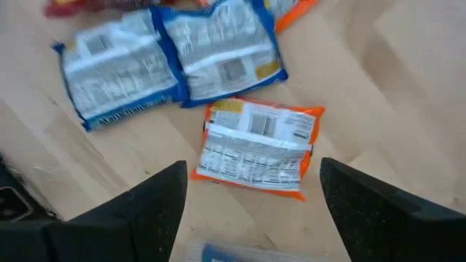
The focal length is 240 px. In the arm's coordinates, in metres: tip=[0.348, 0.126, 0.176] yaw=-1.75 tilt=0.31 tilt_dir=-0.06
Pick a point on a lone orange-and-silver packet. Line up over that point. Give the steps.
Lone orange-and-silver packet: pixel (256, 148)
Where the gripper would land: (246, 139)
Gap right in the image ≈ 0.012 m
Gap up in the image ≈ -0.010 m
Image right, in the arm's axes = (cos(yaw), sin(yaw)) = (cos(-1.75), sin(-1.75)) = (-0.178, -0.984)
Image up, in the arm's axes = (-sin(yaw), cos(yaw)) = (0.984, -0.178)
Move = gap right × image right + gap up × image up = 0.012 × (-0.178, -0.984) + (-0.010) × (0.984, -0.178) = (-0.012, -0.010) m
Target = tip + move = (0.348, 0.126) + (-0.012, -0.010) = (0.336, 0.116) m
Distance to move = √((-0.012)² + (-0.010)²) = 0.016 m
Lined up already (within 0.02 m)? 0.016 < 0.02, so yes
